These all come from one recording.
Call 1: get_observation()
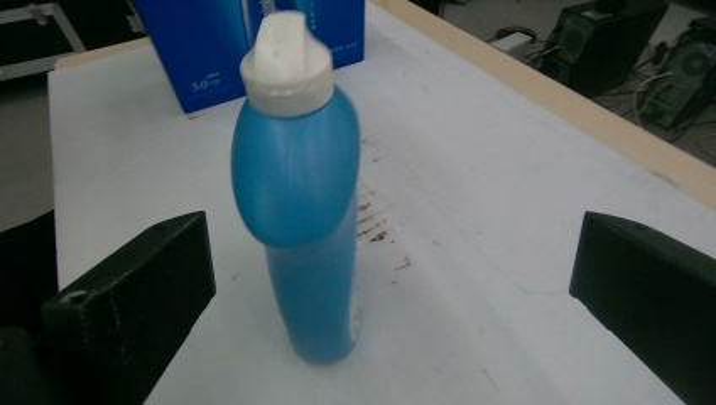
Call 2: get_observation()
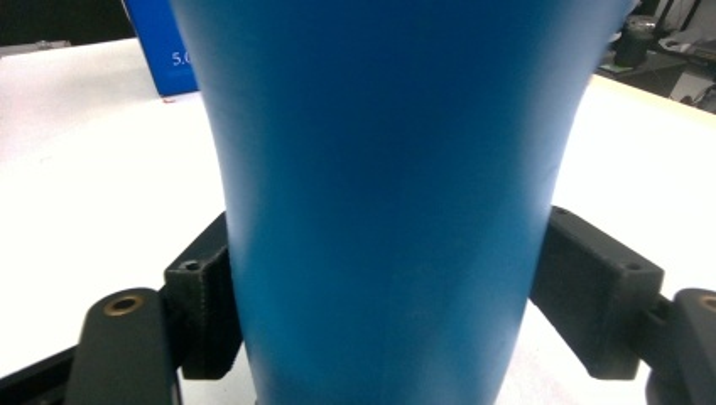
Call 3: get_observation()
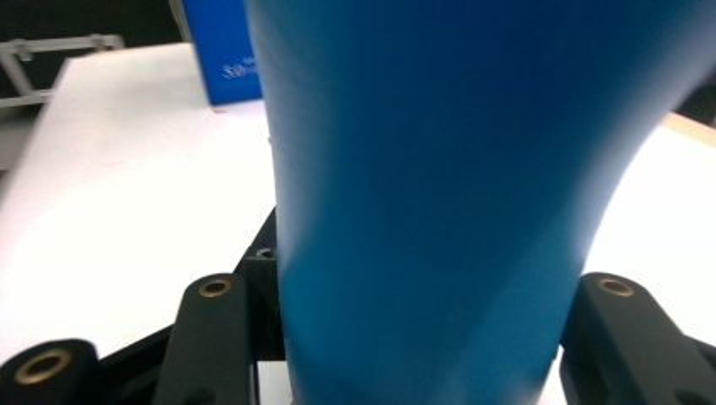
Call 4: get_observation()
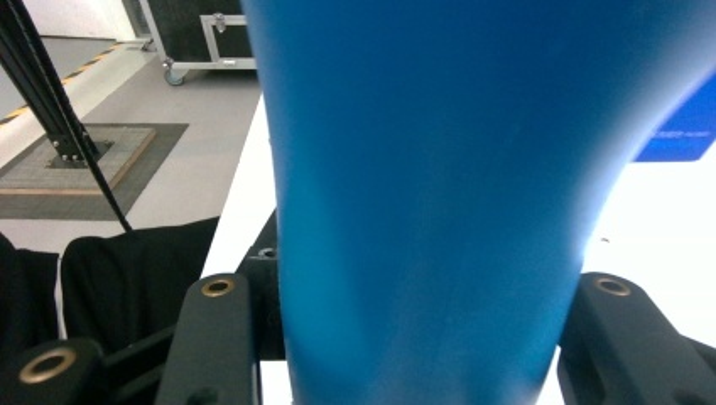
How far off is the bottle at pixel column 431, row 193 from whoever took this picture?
4.6 centimetres from the camera.
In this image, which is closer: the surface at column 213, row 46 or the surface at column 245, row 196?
Looks like the surface at column 245, row 196.
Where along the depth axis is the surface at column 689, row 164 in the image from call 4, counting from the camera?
About 29.3 centimetres.
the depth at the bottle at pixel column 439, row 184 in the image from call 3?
That's 4.5 centimetres.
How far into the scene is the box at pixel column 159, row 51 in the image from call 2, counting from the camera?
Approximately 29.5 centimetres.
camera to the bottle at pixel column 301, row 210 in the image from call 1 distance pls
Close to 12.8 centimetres.
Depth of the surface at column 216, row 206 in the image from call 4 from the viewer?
It's 127.5 centimetres away.
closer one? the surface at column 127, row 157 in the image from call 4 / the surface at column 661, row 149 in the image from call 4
The surface at column 661, row 149 in the image from call 4, by the look of it.
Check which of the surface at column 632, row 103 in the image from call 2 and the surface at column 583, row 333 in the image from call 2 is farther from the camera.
The surface at column 632, row 103 in the image from call 2 is farther.
